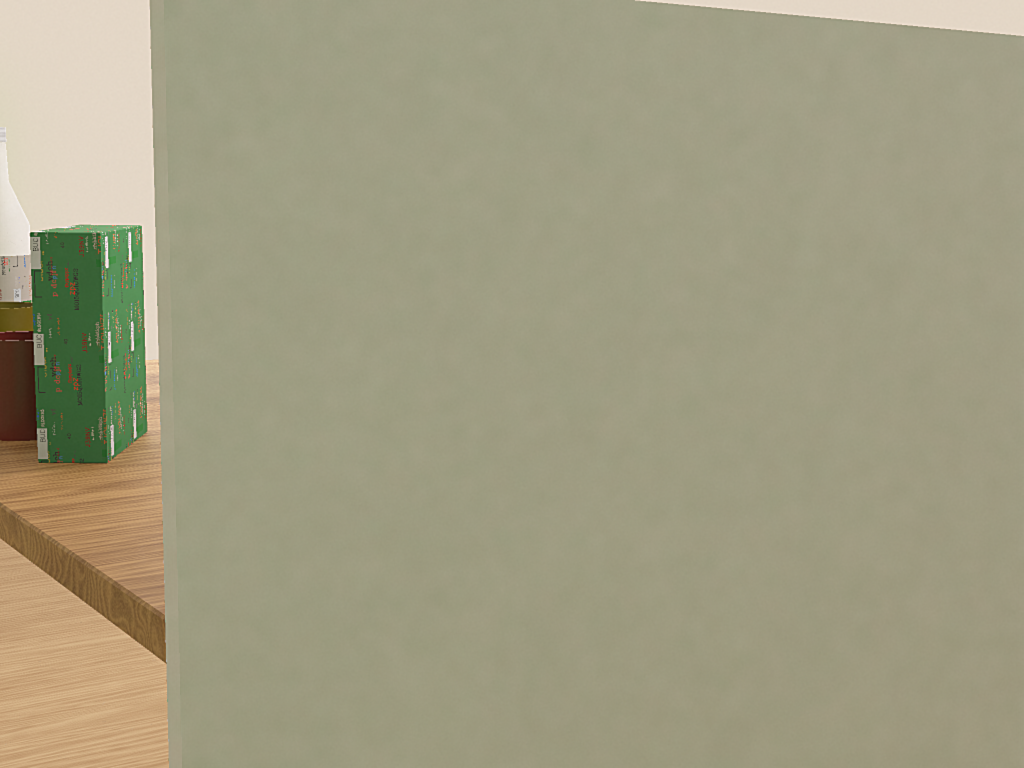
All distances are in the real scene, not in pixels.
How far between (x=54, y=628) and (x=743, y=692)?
254.0 cm

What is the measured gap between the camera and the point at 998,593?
123.8cm

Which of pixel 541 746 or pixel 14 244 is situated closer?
pixel 541 746

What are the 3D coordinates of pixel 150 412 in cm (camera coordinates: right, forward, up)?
(-38.3, 155.6, -3.0)

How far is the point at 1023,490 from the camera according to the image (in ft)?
4.067

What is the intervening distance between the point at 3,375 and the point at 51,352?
0.131 metres

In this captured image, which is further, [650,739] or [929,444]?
[929,444]

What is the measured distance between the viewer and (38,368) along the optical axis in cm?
127.9

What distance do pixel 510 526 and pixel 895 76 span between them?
0.452 m

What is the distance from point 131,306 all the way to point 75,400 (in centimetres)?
12.8

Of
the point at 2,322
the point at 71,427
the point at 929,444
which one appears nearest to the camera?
the point at 929,444

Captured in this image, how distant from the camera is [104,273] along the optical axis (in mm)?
1277

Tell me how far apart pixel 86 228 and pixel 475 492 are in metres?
0.592

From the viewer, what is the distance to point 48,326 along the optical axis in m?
1.274

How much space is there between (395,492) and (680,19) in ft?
1.190

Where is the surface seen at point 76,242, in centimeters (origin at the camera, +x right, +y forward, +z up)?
(-37.5, 126.4, 12.2)

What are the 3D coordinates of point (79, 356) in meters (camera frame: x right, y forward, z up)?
(-0.377, 1.278, 0.024)

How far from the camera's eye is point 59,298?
127.1cm

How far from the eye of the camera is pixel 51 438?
128.9 cm

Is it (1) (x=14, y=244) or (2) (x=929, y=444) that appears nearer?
(2) (x=929, y=444)

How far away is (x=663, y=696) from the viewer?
103.3 centimetres

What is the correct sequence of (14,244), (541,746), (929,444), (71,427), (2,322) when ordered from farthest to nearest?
(14,244), (2,322), (71,427), (929,444), (541,746)

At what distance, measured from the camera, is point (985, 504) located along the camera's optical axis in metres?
1.213
